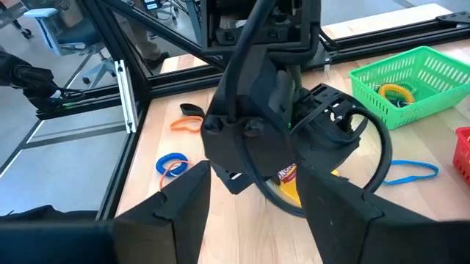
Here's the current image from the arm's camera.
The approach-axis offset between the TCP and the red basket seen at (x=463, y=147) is 16.1 centimetres.
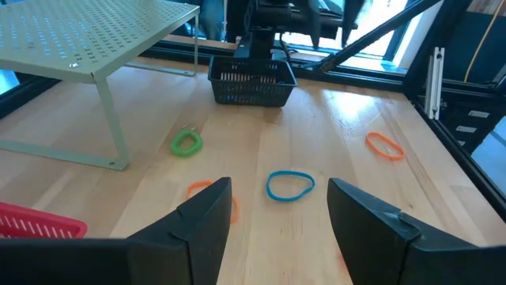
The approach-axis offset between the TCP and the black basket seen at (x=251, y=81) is 35.5 centimetres.
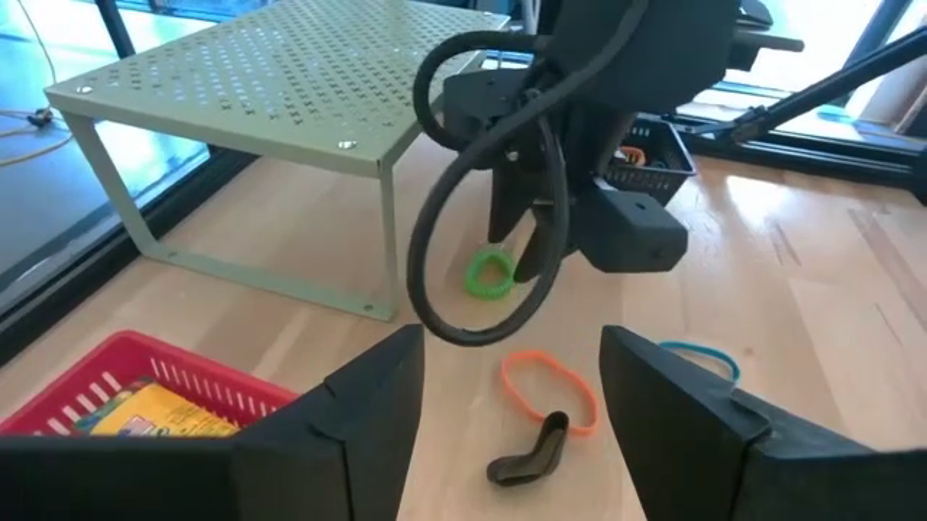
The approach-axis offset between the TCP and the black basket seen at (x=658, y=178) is 33.7 centimetres.
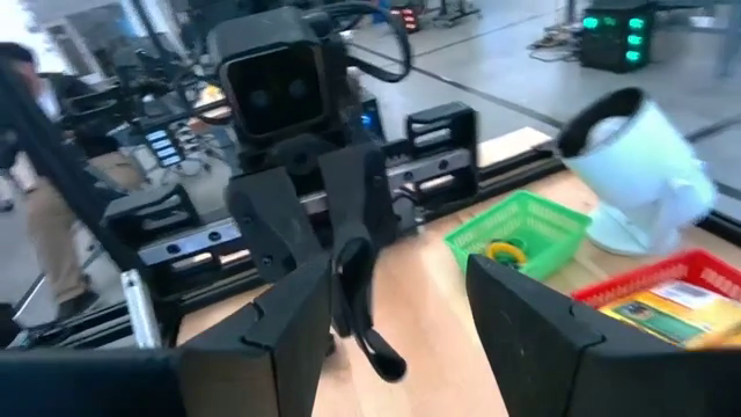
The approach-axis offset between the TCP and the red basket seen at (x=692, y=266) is 24.7 centimetres.
